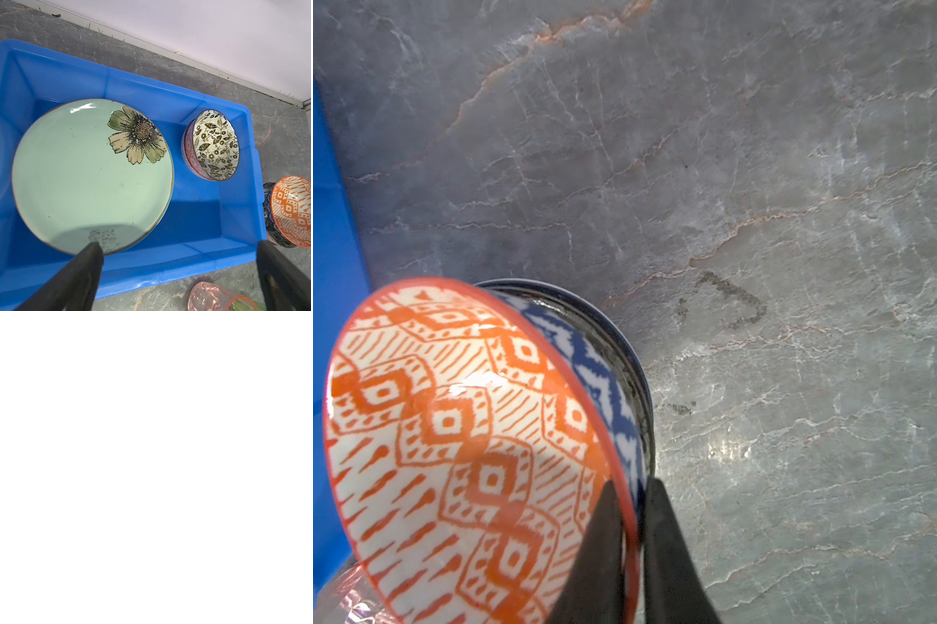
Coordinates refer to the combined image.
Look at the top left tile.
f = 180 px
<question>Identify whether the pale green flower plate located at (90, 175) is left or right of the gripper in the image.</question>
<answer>Looks like left.</answer>
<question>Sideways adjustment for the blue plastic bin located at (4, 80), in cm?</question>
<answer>Should be 17.3 cm to the left.</answer>
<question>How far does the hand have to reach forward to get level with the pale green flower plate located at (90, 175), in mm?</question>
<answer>Still 144 mm.</answer>
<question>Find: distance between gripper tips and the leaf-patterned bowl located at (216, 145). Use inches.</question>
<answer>approx 11.1 in</answer>
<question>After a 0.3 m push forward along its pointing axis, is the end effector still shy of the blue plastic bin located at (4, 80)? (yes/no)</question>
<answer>no</answer>
